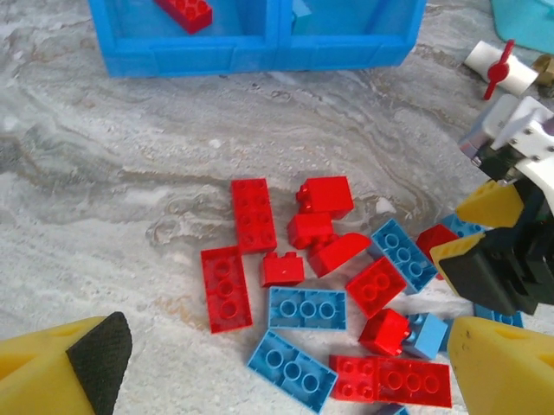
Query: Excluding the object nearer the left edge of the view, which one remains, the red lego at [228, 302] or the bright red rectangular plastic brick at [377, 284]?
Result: The bright red rectangular plastic brick
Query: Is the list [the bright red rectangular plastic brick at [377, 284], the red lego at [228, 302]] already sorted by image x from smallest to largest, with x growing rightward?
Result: No
